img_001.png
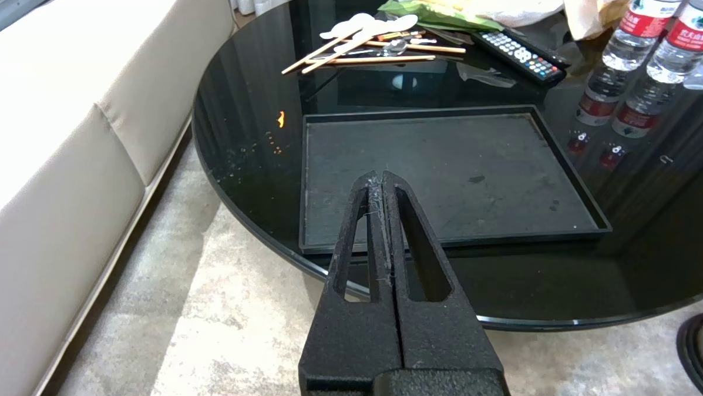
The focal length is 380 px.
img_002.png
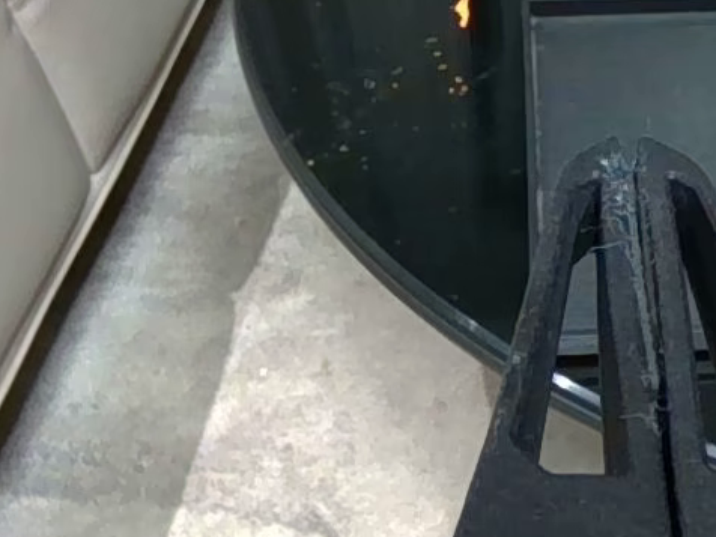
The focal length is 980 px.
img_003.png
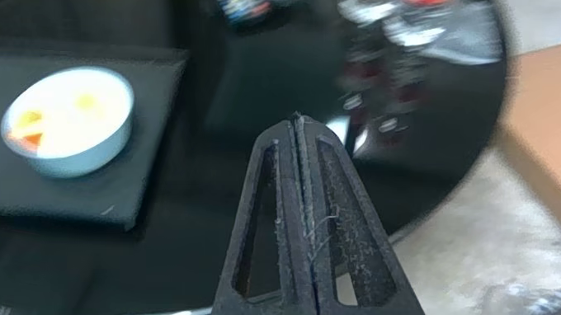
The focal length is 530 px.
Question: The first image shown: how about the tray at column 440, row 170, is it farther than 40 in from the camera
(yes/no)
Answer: No

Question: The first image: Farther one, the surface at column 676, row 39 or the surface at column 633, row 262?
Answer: The surface at column 676, row 39

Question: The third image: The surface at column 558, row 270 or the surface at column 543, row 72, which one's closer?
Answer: The surface at column 558, row 270

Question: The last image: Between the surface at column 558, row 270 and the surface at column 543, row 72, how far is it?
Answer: 18.5 in

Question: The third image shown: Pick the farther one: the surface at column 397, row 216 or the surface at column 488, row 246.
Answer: The surface at column 488, row 246

